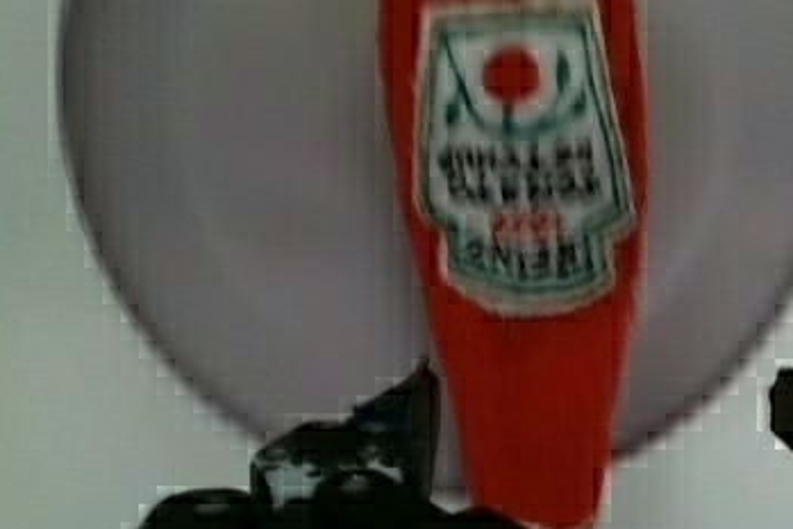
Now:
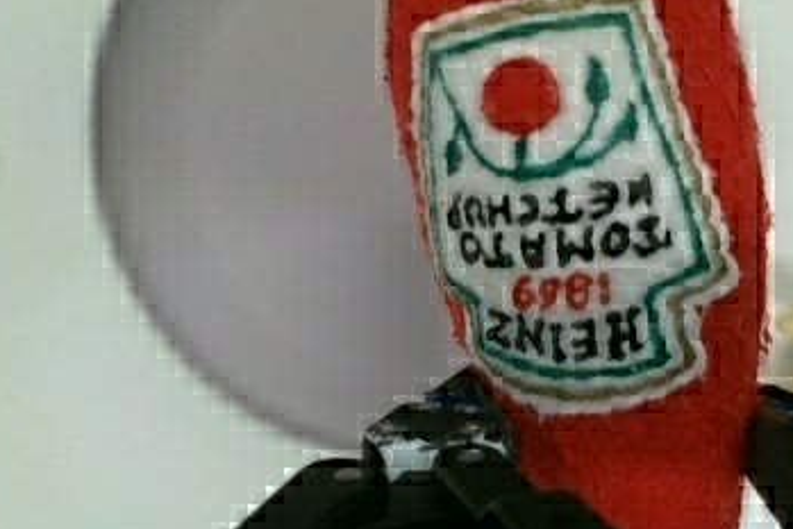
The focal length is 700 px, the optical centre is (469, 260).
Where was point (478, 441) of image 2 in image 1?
on the gripper
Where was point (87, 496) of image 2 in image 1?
out of view
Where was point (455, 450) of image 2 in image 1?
on the gripper
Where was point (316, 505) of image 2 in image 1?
on the gripper
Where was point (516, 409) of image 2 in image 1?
moved
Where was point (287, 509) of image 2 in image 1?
on the gripper
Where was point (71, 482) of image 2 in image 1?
out of view
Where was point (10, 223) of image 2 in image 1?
out of view
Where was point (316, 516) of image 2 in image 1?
on the gripper
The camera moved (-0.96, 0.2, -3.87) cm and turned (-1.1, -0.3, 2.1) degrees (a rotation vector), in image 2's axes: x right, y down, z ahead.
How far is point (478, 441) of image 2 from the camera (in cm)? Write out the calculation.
Match in image 1: it moves with the camera, so can't triangulate
Depth ≈ 11.5 cm
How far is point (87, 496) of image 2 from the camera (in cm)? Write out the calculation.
Match in image 1: out of view, so can't triangulate
Depth ≈ 25.8 cm
